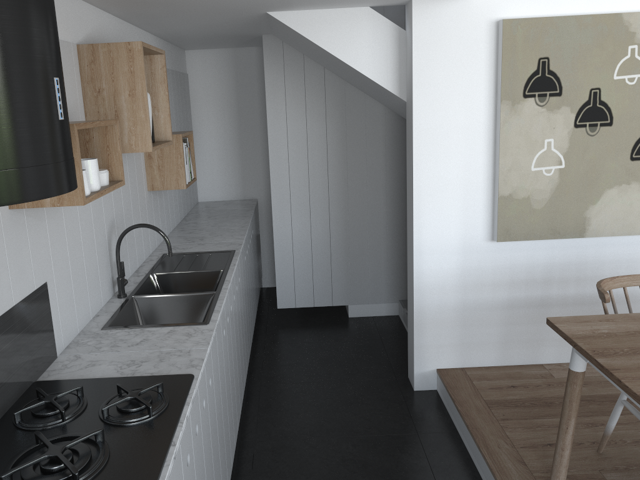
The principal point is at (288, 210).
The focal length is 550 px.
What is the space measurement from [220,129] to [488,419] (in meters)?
3.39

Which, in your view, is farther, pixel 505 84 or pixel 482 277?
pixel 482 277

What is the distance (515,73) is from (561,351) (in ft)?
5.57

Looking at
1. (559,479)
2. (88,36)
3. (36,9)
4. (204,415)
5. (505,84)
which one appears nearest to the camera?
(36,9)

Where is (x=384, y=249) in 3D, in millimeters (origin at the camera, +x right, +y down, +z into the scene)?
(779, 313, 4477)

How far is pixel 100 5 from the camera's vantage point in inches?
105

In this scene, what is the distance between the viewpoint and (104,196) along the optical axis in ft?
8.79

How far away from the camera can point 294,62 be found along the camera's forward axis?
4.20 meters

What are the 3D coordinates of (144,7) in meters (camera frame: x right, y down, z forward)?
(-0.73, -1.02, 2.78)

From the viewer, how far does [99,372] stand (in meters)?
1.94

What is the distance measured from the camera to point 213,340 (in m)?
2.21

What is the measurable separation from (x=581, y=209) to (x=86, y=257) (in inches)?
104

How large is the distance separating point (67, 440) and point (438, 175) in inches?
91.9

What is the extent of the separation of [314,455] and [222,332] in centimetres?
90

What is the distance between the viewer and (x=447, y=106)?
10.1 feet

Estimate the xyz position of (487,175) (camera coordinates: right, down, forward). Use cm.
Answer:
(113, -20, 314)

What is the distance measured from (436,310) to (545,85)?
1405 millimetres

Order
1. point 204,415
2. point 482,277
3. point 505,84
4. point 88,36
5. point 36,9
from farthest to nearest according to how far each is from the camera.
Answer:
point 482,277 > point 505,84 > point 88,36 > point 204,415 > point 36,9

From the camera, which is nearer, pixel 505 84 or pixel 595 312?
pixel 505 84

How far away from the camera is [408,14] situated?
10.1 ft

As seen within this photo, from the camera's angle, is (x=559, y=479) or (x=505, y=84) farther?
(x=505, y=84)

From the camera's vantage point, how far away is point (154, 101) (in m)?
2.90

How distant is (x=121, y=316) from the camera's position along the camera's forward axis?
250cm
